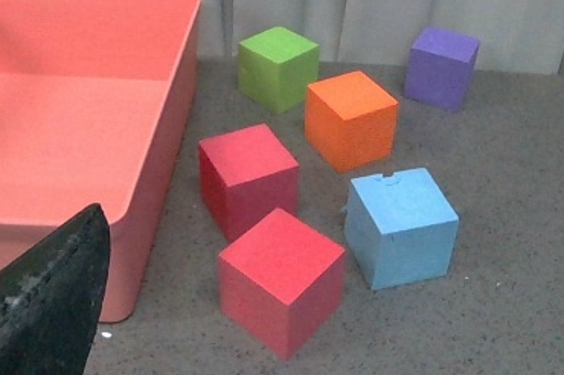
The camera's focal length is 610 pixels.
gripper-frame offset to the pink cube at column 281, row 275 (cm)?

2.3 to the left, then 20.7 down, then 19.9 forward

